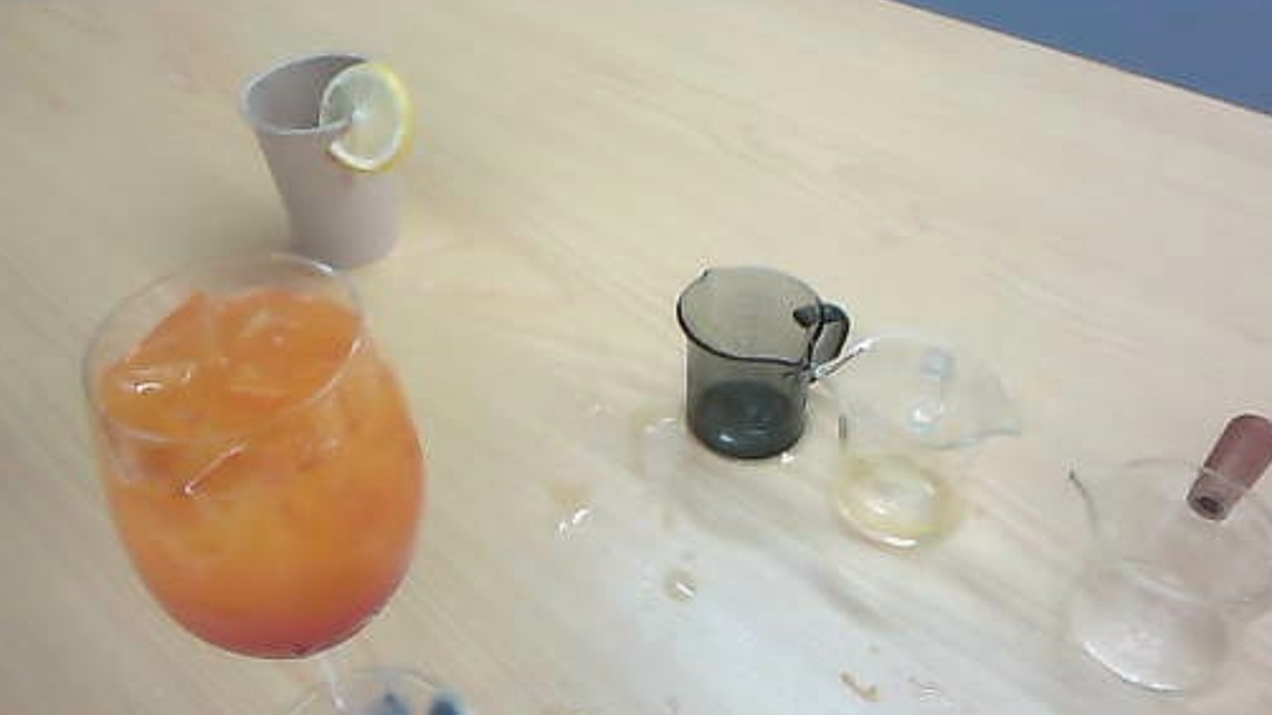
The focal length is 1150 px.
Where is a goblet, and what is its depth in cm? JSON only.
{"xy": [264, 480], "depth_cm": 25.0}
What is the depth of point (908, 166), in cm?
64.6
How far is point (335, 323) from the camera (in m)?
0.28
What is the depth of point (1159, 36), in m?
1.66
